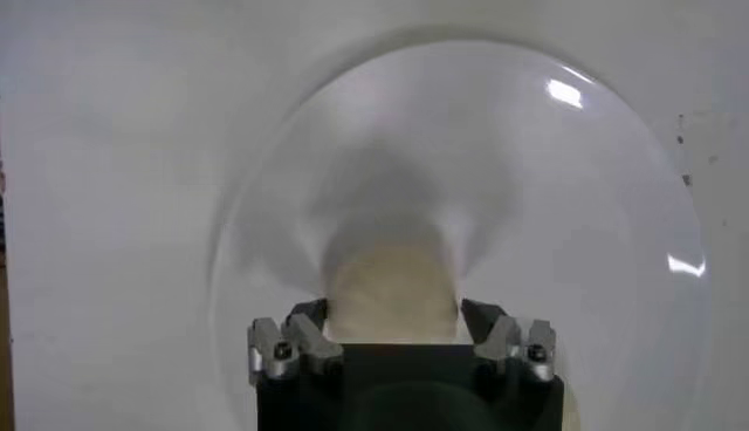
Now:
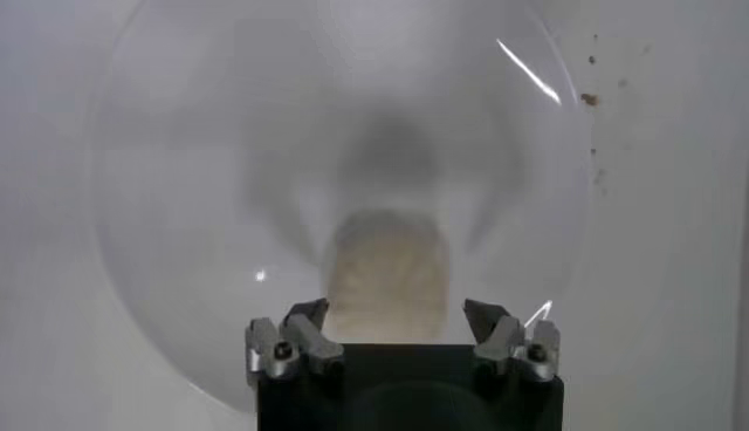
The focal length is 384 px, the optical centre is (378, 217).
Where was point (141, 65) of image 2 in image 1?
[256, 210]
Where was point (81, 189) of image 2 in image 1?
[195, 333]
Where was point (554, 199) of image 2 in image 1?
[661, 286]
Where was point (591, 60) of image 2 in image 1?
[680, 140]
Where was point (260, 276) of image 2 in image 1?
hidden
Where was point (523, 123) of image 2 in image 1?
[625, 215]
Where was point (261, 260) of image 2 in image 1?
hidden
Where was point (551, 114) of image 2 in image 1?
[653, 204]
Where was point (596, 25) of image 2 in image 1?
[681, 105]
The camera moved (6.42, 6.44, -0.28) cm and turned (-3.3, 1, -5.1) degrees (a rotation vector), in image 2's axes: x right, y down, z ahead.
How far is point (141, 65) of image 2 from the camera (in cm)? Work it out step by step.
Same point in image 1: (256, 210)
Lens distortion: small
Without the rotation = (256, 210) rotated by (3.3, -1, 5.1) degrees = (250, 177)
Parallax in y = 177 − 65 = 112 px
Pixels from centre = 177 − 217 = -40 px
Depth = (focal length × move down − pixels from centre × move ahead) ÷ parallax = (384 × 6.44 − (-40) × (-0.28)) ÷ 112 = (2472.96 − 11.2) ÷ 112 = 2461.76 ÷ 112 = 22.0 cm
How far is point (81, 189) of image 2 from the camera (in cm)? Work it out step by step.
Same point in image 1: (195, 333)
Lens distortion: small
Without the rotation = (195, 333) rotated by (3.3, -1, 5.1) degrees = (181, 293)
Parallax in y = 293 − 189 = 104 px
Pixels from centre = 293 − 217 = 76 px
Depth = (focal length × move down − pixels from centre × move ahead) ÷ parallax = (384 × 6.44 − 76 × (-0.28)) ÷ 104 = (2472.96 − (-21.28)) ÷ 104 = 2494.24 ÷ 104 = 24.0 cm
